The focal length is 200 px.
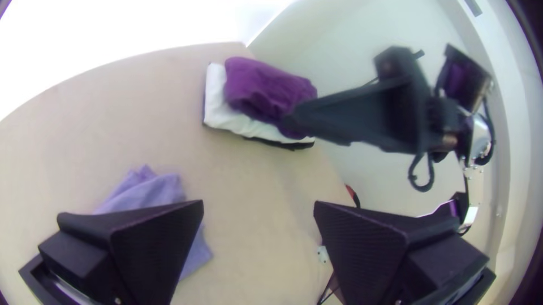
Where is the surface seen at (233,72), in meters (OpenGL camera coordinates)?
(-0.049, 0.172, -0.373)

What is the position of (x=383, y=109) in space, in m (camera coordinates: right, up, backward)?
(0.081, 0.030, -0.104)

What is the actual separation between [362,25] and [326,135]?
1.848 metres

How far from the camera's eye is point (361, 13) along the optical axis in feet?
3.890

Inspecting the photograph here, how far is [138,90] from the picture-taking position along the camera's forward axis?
321 millimetres

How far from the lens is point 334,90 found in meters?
1.739

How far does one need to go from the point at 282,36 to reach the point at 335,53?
73.8 cm

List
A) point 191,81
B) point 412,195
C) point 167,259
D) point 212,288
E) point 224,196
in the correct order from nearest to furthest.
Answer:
point 167,259 < point 212,288 < point 224,196 < point 191,81 < point 412,195

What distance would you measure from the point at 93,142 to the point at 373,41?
1.955 m

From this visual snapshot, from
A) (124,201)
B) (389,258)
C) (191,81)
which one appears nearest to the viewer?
(389,258)

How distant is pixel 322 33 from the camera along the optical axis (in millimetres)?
1416

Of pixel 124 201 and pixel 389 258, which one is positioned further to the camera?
pixel 124 201

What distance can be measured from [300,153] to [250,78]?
281 millimetres

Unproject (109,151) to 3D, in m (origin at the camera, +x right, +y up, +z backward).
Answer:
(-0.243, 0.009, -0.252)

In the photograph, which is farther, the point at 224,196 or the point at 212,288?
the point at 224,196

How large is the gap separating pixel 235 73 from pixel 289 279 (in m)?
0.463

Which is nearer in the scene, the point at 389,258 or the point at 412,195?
the point at 389,258

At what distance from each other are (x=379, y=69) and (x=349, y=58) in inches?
68.26

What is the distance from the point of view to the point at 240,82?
36.1 centimetres

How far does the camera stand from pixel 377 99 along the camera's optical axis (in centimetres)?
10.4

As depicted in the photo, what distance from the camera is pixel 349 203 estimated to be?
648 mm

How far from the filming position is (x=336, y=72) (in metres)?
1.635

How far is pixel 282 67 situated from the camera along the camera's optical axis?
176.7 cm
